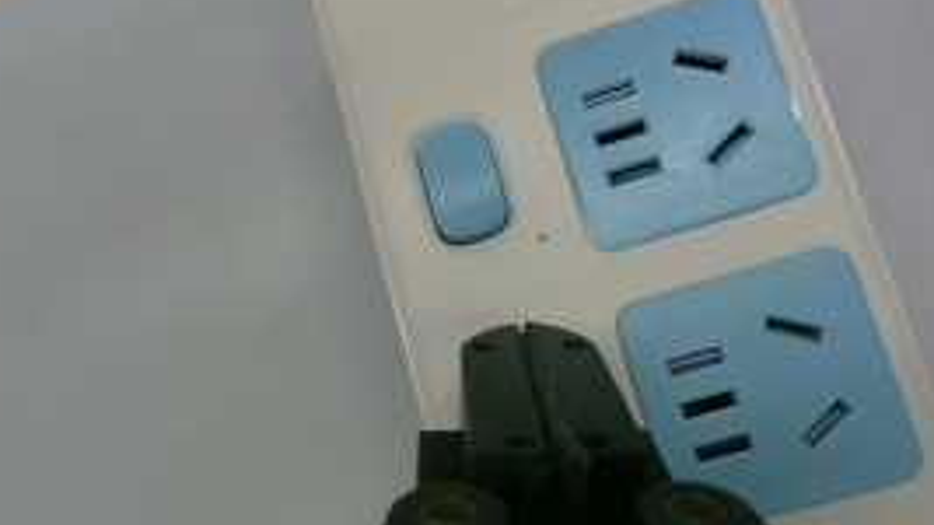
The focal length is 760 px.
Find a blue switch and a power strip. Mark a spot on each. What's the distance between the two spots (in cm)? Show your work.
Blue switch: pixel (453, 155), depth ~ 11.6 cm
Power strip: pixel (606, 180), depth ~ 11.3 cm
Gap in the image plane ~ 2.3 cm
Depth gap = 11.6 - 11.3 = 0.3 cm
Total distance = sqrt(gap in the image plane**2 + depth gap**2) = sqrt(2.3**2 + 0.3**2) = 2.3 cm
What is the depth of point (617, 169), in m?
0.113
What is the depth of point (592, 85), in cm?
11.5
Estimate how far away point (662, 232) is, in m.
0.111
